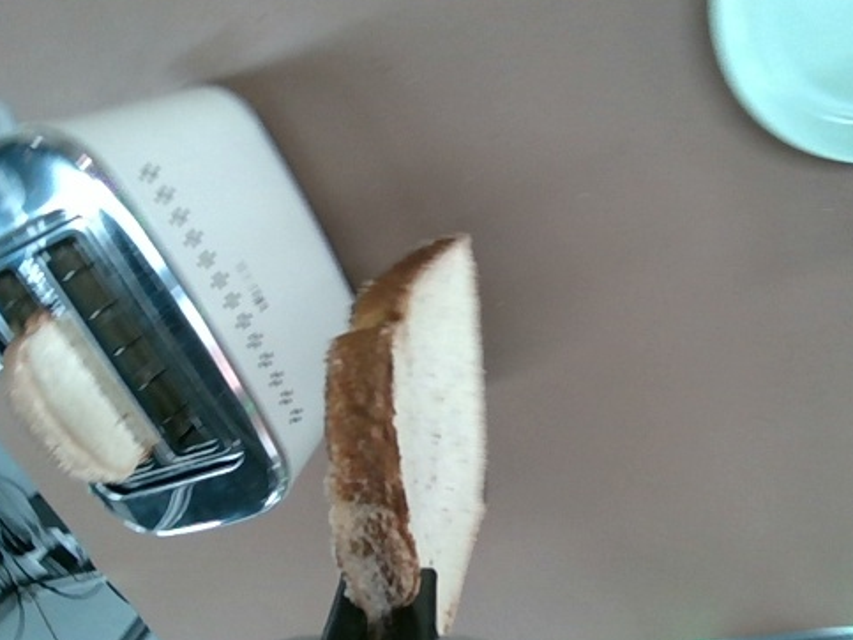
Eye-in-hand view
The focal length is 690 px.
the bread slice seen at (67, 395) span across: 0.055 m.
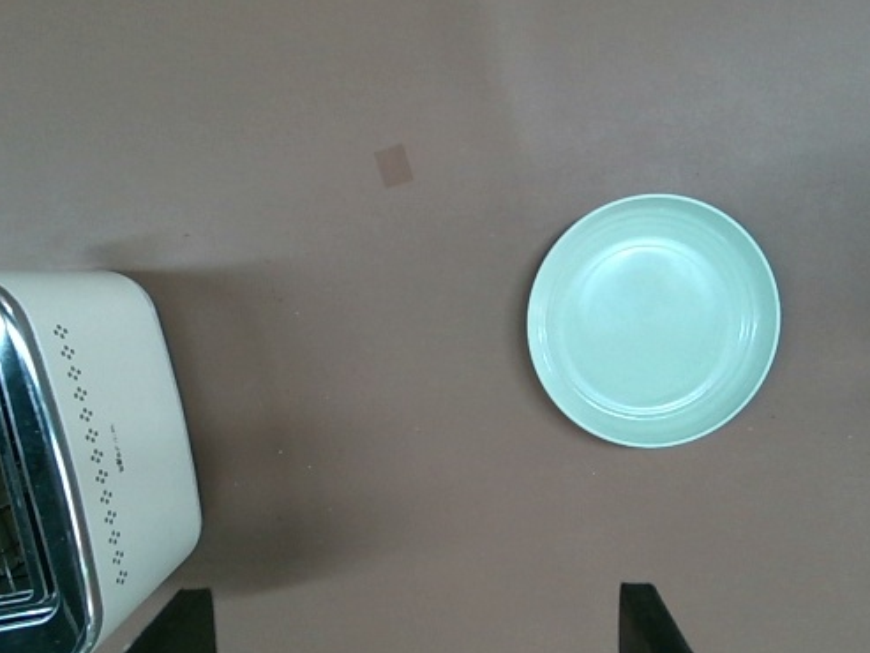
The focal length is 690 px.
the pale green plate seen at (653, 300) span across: 0.198 m.
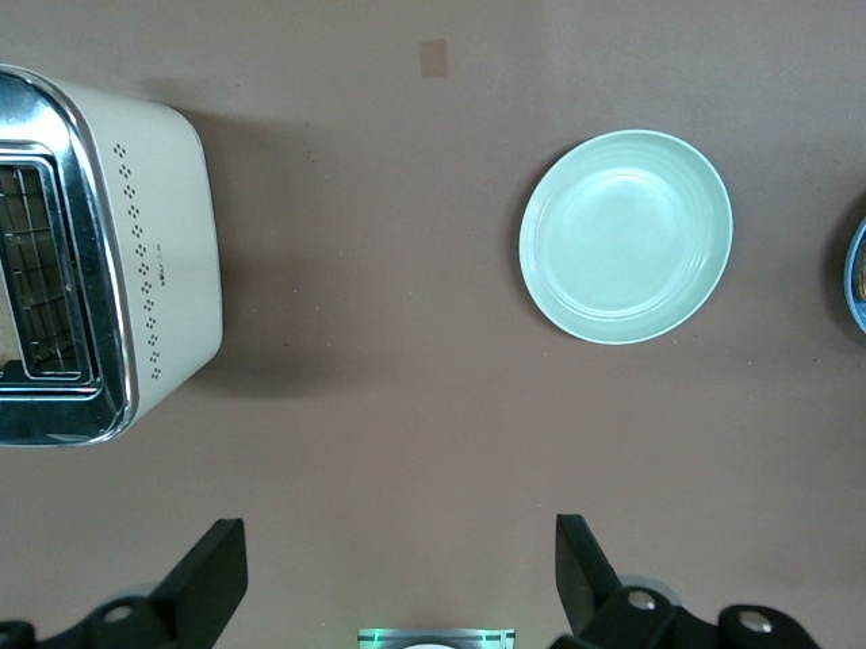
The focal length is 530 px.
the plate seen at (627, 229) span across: 0.199 m.
